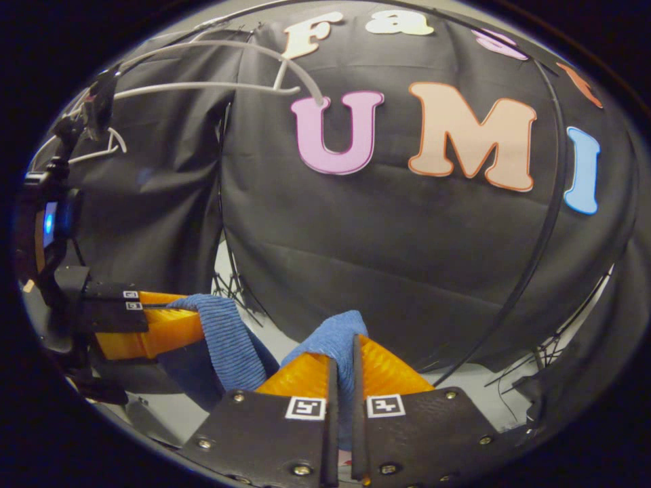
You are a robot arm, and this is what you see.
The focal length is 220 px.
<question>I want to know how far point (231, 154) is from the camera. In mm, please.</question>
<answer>715 mm</answer>
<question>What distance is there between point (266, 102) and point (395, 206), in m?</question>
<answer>0.603 m</answer>
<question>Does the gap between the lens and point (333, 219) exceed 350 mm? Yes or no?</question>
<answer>Yes</answer>
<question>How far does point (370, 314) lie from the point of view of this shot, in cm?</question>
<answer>68.4 cm</answer>
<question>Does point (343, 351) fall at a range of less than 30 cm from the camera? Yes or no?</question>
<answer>Yes</answer>
